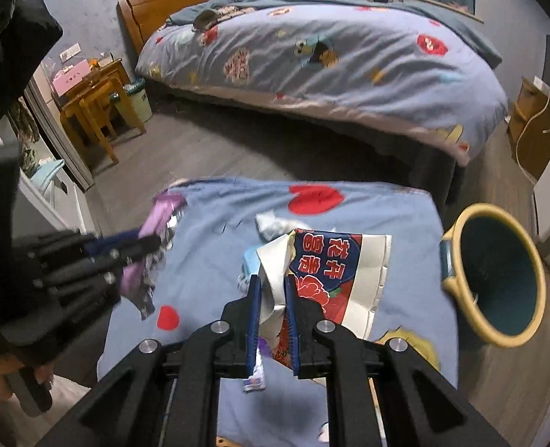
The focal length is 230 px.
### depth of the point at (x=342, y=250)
0.121 m

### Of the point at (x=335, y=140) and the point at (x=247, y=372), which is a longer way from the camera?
the point at (x=335, y=140)

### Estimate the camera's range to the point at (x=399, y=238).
0.319 m

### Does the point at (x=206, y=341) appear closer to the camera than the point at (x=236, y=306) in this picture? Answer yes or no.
yes

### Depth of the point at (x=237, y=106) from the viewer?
0.914 m

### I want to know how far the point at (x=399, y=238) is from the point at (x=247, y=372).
0.327 m

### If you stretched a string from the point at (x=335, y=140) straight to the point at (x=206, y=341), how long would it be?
0.901 m

